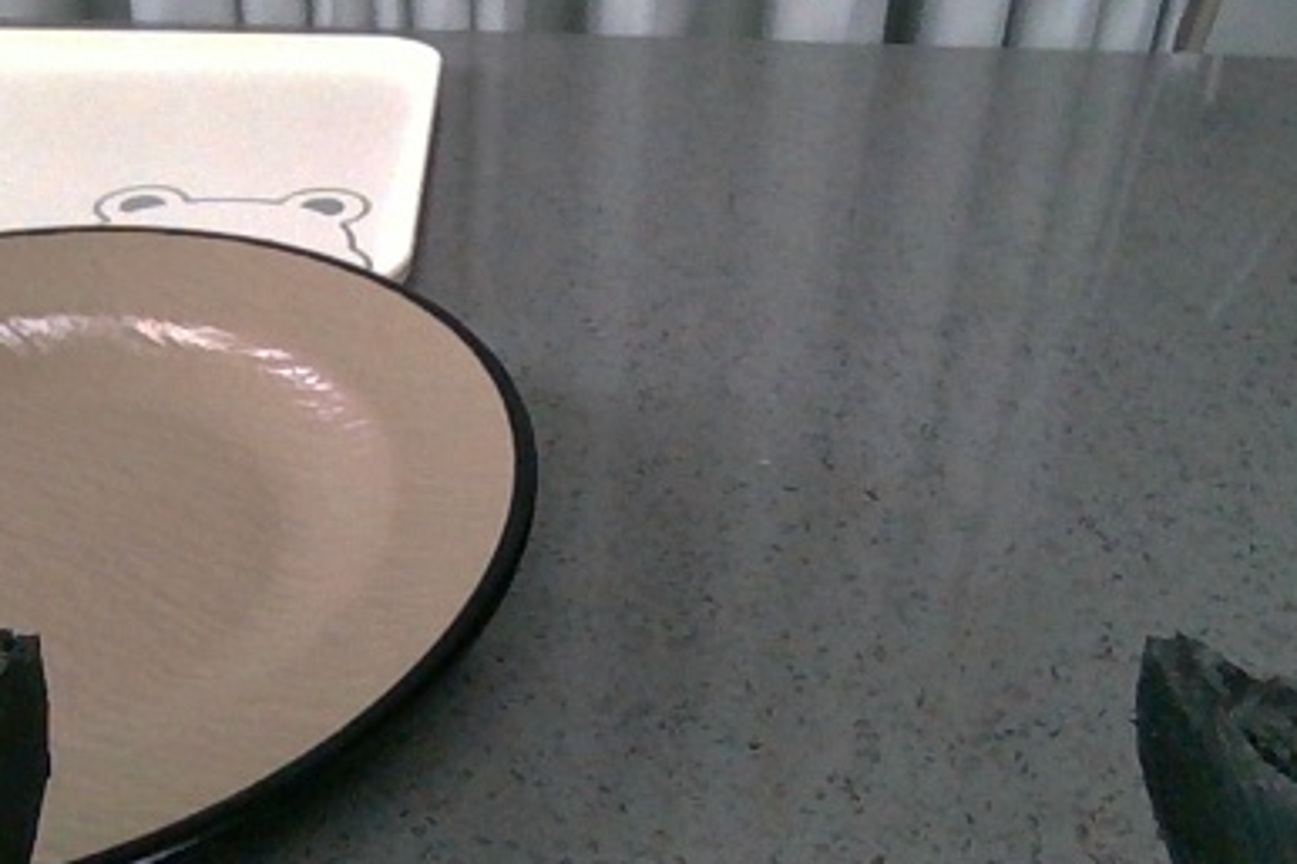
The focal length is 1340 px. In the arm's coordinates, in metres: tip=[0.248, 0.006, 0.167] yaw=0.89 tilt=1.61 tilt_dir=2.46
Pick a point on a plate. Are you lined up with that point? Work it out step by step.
Plate: at (203, 458)
Spot straight below the gripper: below the image
Offset right in the image ≈ -0.073 m
Offset up in the image ≈ 0.202 m
Image right, in the arm's axes = (cos(yaw), sin(yaw)) = (cos(0.89), sin(0.89)) = (0.629, 0.777)
Image up, in the arm's axes = (-sin(yaw), cos(yaw)) = (-0.777, 0.629)
Move = offset right * image right + offset up * image up = -0.073 * (0.629, 0.777) + 0.202 * (-0.777, 0.629) = (-0.203, 0.070) m
Goal = tip + move = (0.248, 0.006) + (-0.203, 0.070) = (0.045, 0.076) m
Distance to move = sqrt((-0.203)^2 + 0.070^2) = 0.215 m
Lined up (within 0.02 m)? 0.215 >= 0.02, so no
